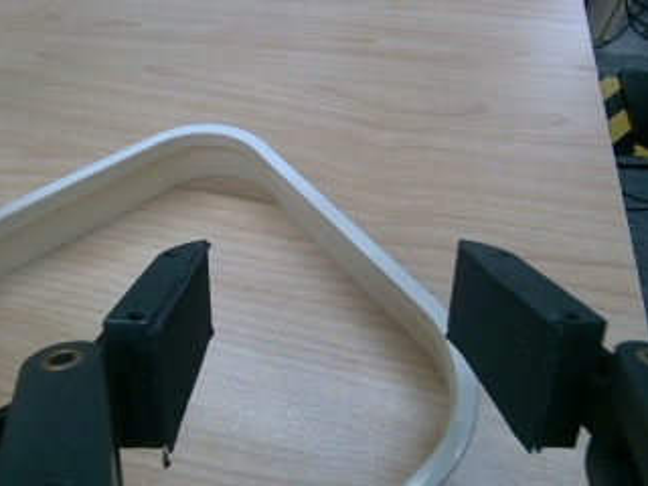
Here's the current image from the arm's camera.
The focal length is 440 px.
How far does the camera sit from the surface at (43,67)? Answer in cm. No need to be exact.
around 29 cm
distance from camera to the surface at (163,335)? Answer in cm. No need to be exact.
around 7 cm
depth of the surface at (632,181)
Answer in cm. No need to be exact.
around 107 cm
